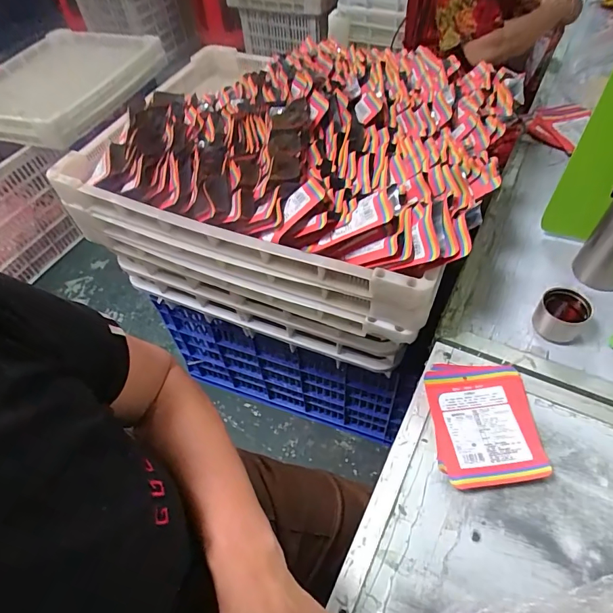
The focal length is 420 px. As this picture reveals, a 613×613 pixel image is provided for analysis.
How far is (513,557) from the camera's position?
16.97 inches

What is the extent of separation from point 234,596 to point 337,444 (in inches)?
34.84

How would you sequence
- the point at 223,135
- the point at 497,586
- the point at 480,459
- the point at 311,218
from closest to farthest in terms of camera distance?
1. the point at 497,586
2. the point at 480,459
3. the point at 311,218
4. the point at 223,135

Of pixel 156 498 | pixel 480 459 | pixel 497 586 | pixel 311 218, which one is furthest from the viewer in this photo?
pixel 311 218

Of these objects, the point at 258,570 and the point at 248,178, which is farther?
the point at 248,178

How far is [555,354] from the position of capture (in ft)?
1.844

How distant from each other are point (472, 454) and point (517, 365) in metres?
0.150

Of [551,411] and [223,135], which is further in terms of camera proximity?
[223,135]

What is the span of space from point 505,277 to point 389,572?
44.9 centimetres

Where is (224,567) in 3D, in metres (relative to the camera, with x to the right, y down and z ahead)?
(-0.060, 0.190, 0.303)

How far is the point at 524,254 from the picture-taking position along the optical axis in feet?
2.191

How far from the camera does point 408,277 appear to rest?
524mm

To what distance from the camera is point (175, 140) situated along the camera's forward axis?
26.10 inches

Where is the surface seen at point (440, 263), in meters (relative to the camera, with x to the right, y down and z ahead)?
(0.164, -0.052, 0.508)

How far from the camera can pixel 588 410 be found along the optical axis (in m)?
0.519

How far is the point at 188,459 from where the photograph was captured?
355mm

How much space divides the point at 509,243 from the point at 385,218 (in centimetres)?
28.6

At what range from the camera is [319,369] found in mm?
946

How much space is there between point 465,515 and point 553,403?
0.188 m

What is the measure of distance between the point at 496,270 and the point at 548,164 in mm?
289

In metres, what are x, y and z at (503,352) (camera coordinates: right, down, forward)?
(0.271, 0.064, 0.571)

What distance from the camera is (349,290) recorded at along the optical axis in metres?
0.576

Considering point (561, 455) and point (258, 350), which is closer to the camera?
point (561, 455)
